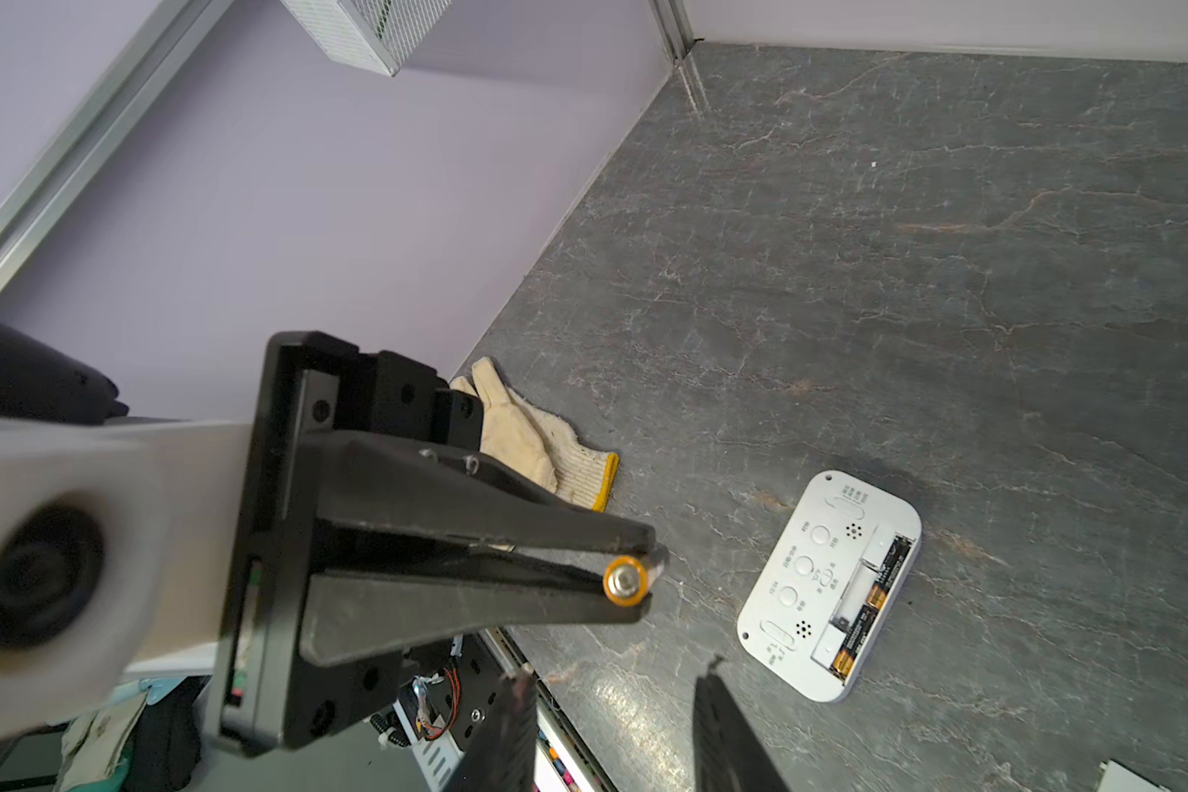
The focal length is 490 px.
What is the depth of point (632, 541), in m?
0.121
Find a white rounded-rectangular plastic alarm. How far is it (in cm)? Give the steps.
Position in the image: (827, 587)
Opposite edges: (782, 679), (880, 489)
Apparent size = sqrt((880 - 782)^2 + (679 - 489)^2) = 214 px
Real size: about 13.6 cm
Depth = focal length * real size / apparent size = 490 * 13.6 / 214 = 31.1 cm
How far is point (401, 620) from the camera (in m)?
0.109
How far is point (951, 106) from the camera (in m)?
0.474
